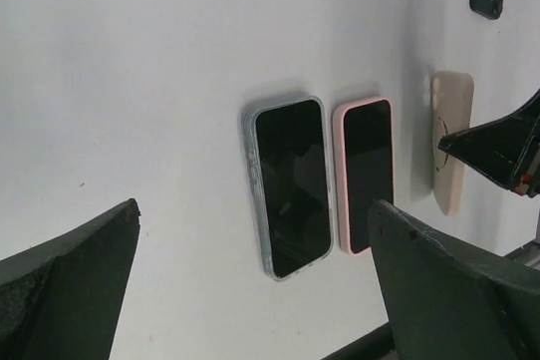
The along-axis distance from the fingertips to the pink-cased phone works out to 172 mm.
To center on the pink-cased phone, the arm must translate right.
